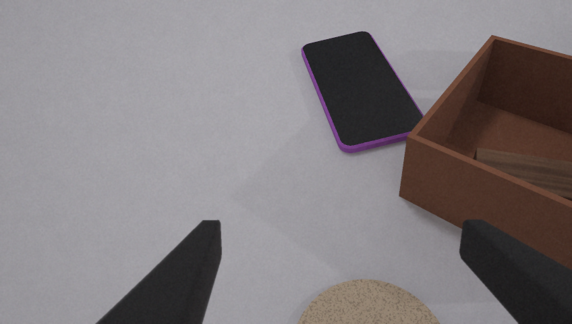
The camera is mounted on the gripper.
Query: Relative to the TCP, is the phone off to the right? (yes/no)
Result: Yes.
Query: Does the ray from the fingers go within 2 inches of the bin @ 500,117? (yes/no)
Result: No.
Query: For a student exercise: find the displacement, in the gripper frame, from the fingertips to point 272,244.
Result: Left by 0.9 inches; down by 2.9 inches; forward by 5.6 inches.
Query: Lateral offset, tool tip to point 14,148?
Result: Left by 10.5 inches.
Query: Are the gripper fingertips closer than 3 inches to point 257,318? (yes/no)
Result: No.
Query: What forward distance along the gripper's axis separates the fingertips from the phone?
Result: 9.6 inches.
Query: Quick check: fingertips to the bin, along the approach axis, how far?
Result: 8.0 inches.
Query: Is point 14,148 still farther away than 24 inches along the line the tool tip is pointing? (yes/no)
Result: No.
